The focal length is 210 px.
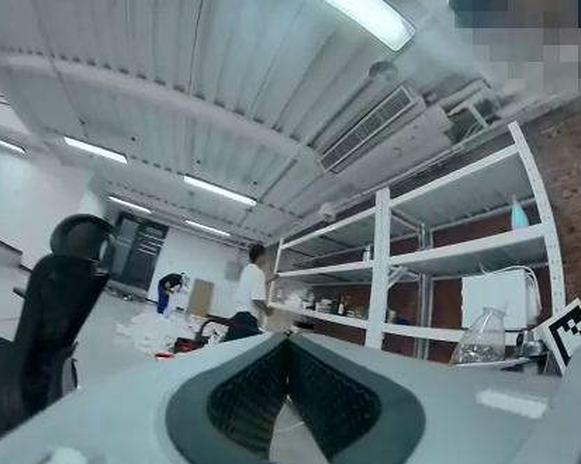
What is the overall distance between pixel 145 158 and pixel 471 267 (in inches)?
181.82

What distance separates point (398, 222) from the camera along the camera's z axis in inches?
66.75

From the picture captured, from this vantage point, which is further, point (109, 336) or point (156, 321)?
point (156, 321)

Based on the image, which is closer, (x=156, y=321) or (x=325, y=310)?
(x=325, y=310)

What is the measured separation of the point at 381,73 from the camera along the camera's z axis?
1120 mm

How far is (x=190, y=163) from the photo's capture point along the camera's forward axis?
3.277 meters

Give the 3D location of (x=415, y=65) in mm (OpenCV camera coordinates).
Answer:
(1008, -1320, 1282)

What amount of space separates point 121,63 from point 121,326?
3.444 m

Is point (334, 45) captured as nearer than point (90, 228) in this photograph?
No

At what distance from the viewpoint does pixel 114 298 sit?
4.149m

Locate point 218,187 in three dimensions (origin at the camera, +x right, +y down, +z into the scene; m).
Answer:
(-1.092, -0.678, 3.088)

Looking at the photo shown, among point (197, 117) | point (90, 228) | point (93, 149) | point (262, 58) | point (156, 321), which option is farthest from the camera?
point (156, 321)

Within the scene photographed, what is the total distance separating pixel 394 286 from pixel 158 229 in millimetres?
5743

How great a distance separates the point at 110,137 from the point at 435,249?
4.518 m

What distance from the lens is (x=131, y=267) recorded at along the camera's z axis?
16.075 ft

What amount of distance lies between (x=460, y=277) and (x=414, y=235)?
0.599 metres

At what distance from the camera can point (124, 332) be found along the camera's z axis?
2.398 metres

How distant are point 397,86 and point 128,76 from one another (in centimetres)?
273.7

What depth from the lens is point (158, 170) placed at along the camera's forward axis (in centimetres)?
350.5

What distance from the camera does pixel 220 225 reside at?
5445mm

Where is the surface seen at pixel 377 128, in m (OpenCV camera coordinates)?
(0.772, -0.907, 1.685)

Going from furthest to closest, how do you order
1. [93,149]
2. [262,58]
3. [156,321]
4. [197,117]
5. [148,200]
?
1. [148,200]
2. [156,321]
3. [93,149]
4. [197,117]
5. [262,58]

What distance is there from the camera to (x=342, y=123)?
6.749 feet
